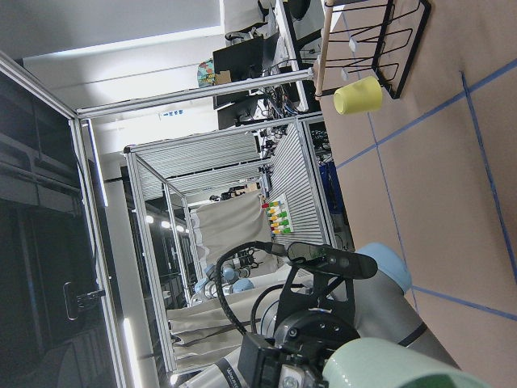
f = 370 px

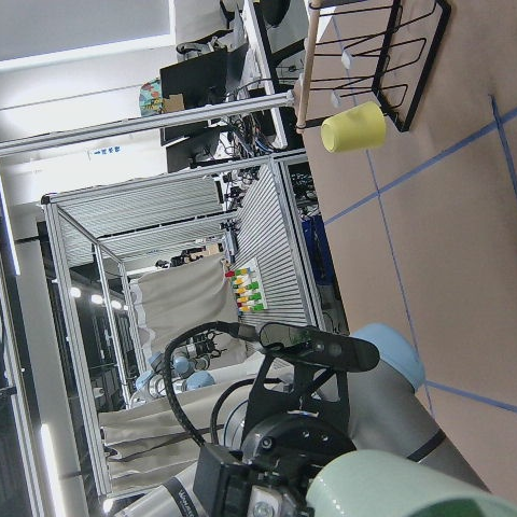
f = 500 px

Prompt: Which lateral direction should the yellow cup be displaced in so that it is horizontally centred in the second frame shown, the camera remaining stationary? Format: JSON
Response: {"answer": "left"}

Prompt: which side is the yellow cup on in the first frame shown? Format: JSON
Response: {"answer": "right"}

